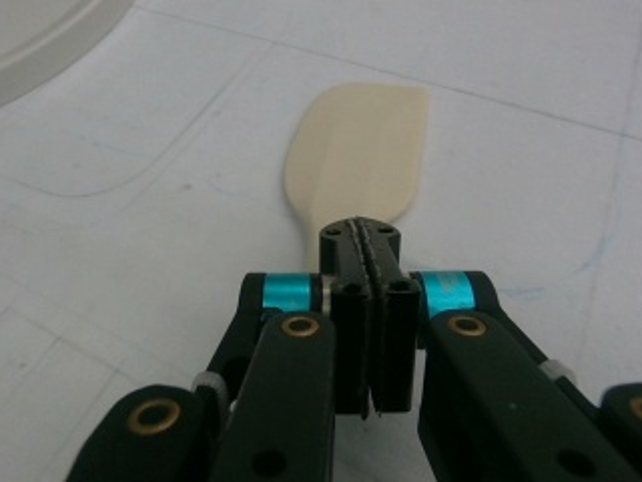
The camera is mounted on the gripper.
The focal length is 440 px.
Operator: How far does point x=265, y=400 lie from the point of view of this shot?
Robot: 0.054 m
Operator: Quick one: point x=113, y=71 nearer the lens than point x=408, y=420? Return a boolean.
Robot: False
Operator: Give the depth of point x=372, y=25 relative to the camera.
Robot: 0.178 m
